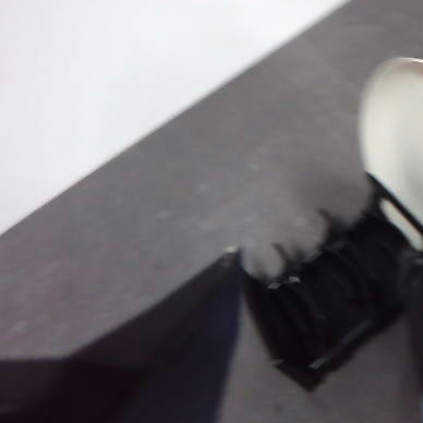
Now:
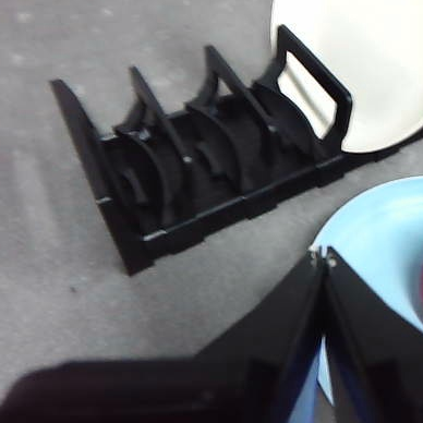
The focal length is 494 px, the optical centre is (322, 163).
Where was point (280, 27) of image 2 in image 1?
[370, 176]
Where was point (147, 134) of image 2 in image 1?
[298, 278]
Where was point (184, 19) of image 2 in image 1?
[307, 156]
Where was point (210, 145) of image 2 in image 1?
[342, 275]
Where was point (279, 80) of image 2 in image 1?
[382, 209]
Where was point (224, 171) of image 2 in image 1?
[354, 297]
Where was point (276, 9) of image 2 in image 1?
[365, 155]
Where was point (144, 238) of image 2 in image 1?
[310, 365]
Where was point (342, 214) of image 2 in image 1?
out of view
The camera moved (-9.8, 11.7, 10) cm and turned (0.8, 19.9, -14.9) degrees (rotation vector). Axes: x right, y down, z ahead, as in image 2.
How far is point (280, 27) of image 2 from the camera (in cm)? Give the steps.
Same point in image 1: (370, 176)
Lens distortion: small
With the camera's turn undone = (370, 176) rotated by (-0.8, -19.9, 14.9) degrees = (191, 173)
Parallax in y = 173 − 27 = 146 px
Pixels from centre = 173 − 163 = 10 px
Depth = (focal length × move down − pixels from centre × move ahead) ÷ parallax = (494 × 11.7 − 10 × 10) ÷ 146 = (5779.8 − 100) ÷ 146 = 5679.8 ÷ 146 = 38.9 cm
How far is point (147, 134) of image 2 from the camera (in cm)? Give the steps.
Same point in image 1: (298, 278)
Lens distortion: small
With the camera's turn undone = (298, 278) rotated by (-0.8, -19.9, 14.9) degrees = (83, 262)
Parallax in y = 262 − 134 = 128 px
Pixels from centre = 262 − 163 = 99 px
Depth = (focal length × move down − pixels from centre × move ahead) ÷ parallax = (494 × 11.7 − 99 × 10) ÷ 128 = (5779.8 − 990) ÷ 128 = 4789.8 ÷ 128 = 37.4 cm
